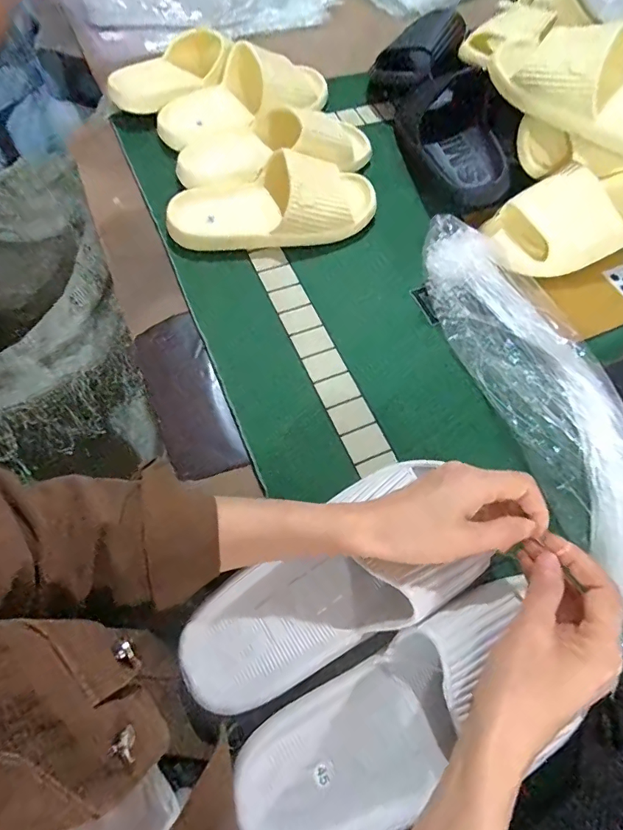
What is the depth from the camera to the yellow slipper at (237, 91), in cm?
59.4
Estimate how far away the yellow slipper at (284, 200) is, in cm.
51.0
